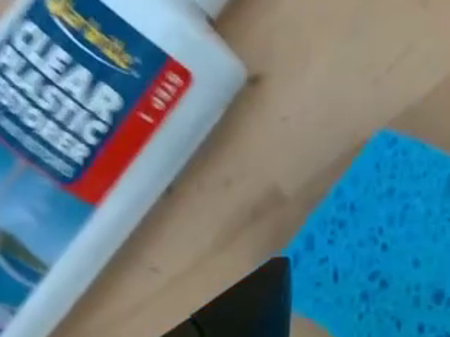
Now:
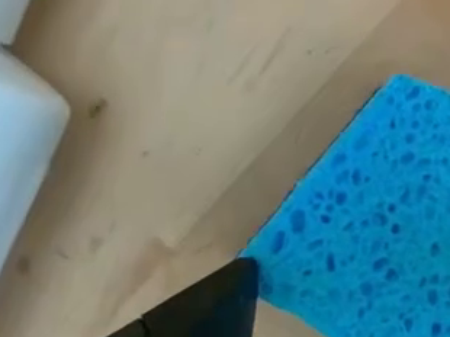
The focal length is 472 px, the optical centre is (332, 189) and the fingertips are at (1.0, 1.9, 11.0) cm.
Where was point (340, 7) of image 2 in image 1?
out of view
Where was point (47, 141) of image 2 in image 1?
[229, 93]
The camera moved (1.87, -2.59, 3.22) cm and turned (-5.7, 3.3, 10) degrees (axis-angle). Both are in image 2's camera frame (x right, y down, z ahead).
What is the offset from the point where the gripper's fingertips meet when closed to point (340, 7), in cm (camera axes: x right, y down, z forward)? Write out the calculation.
In image 1: out of view, so can't triangulate
Depth ≈ 11.9 cm
Right of the camera = (x - centre x) · depth / focal length = (340 - 332) · 11.9 / 472 = 0.2 cm
Down from the camera = (y - centre y) · depth / focal length = (7 - 189) · 11.9 / 472 = -4.6 cm
Offset = (right, down, depth) - fingertips = (0.2, -4.6, 11.9) - (1.0, 1.9, 11.0) = (-0.8, -6.5, 0.9) cm
Between the fingers? no
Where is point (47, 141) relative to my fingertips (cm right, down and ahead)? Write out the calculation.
In image 1: (229, 93)
Lens distortion: small
Without the rotation = (229, 93) rotated by (5.7, -3.3, -10) degrees = (177, 64)
Shift in x = 177 - 47 = 130 px
Pixels from centre = 177 - 332 = -155 px
Depth = (focal length · move right - pixels from centre · move ahead) / shift = (472 · 1.87 - (-155) · 3.22) / 130 = (882.64 - (-499.1)) / 130 = 1381.74 / 130 = 10.6 cm
Right of the camera = (x - centre x) · depth / focal length = (47 - 332) · 10.6 / 472 = -6.4 cm
Down from the camera = (y - centre y) · depth / focal length = (141 - 189) · 10.6 / 472 = -1.1 cm
Offset = (right, down, depth) - fingertips = (-6.4, -1.1, 10.6) - (1.0, 1.9, 11.0) = (-7.4, -3.0, -0.4) cm
Between the fingers? no
